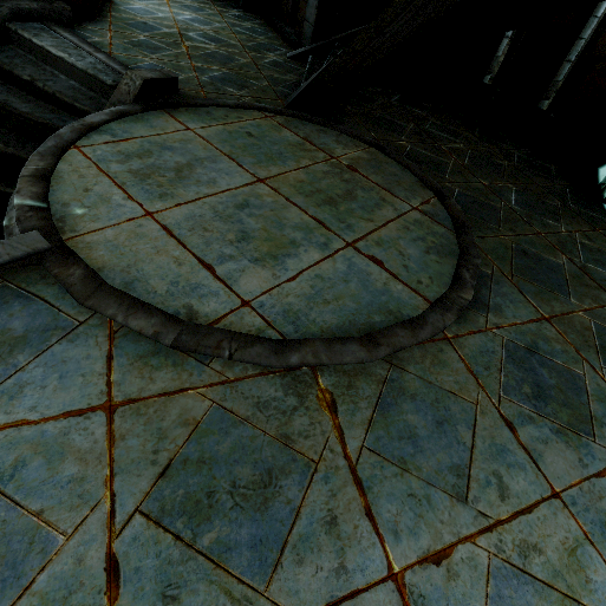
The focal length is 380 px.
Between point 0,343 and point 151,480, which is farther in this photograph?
point 0,343

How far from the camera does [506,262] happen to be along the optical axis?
122 inches

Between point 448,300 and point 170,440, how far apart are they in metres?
1.91

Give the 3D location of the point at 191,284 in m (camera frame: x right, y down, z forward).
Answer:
(-0.65, -0.12, 2.26)

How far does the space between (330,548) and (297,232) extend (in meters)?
1.97

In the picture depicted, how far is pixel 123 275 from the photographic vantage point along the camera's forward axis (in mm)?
2209

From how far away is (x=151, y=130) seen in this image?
11.2ft

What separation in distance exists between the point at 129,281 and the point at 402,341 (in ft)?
5.27

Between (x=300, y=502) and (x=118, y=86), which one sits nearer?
(x=300, y=502)

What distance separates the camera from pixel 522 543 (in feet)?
5.37

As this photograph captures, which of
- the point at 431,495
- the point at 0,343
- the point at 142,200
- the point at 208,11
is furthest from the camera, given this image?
the point at 208,11

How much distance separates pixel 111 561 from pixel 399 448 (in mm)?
1202

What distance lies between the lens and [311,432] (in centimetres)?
179

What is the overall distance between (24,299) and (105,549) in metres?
1.27

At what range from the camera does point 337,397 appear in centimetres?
194

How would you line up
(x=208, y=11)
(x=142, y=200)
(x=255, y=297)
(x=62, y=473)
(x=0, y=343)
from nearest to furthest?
(x=62, y=473)
(x=0, y=343)
(x=255, y=297)
(x=142, y=200)
(x=208, y=11)

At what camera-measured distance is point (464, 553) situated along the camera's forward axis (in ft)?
5.16

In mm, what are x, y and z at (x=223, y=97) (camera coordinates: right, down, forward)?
(-911, -2400, 4295)

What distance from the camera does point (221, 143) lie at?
352cm

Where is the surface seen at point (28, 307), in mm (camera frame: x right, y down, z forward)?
(-1348, 14, 1961)

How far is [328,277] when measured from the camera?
8.34 ft

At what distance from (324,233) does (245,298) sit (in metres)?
0.94

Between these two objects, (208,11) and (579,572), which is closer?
(579,572)
